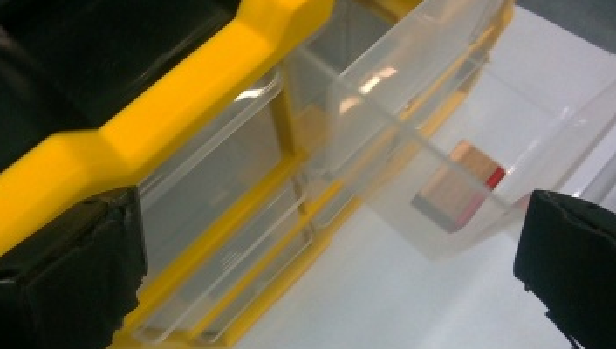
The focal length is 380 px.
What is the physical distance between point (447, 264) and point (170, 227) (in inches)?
12.02

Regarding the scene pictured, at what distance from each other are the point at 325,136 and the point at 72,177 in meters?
0.10

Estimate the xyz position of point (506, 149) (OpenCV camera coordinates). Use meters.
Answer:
(0.218, -0.027, 0.424)

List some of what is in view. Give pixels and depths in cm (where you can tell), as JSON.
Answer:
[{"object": "small block", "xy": [458, 189], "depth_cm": 11.2}, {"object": "pulled-out clear drawer", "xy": [484, 154]}]

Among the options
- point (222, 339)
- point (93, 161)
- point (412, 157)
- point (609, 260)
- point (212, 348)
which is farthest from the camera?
point (222, 339)

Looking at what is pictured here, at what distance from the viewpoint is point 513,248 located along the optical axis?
1.252ft

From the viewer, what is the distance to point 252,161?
17.0cm

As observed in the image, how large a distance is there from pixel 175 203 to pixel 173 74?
5.8 centimetres

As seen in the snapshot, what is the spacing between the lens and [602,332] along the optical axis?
0.07 m

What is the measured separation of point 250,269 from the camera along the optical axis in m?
0.26

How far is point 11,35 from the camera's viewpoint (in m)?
0.11

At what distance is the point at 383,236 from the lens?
393 mm

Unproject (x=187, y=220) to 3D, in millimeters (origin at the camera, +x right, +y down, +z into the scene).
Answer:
(-52, 20, 162)

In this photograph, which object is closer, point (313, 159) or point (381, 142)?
point (381, 142)

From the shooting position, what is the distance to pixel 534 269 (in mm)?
82

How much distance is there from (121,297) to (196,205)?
87 millimetres

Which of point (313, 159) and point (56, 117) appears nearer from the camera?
point (56, 117)

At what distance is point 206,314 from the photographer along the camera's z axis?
252 millimetres
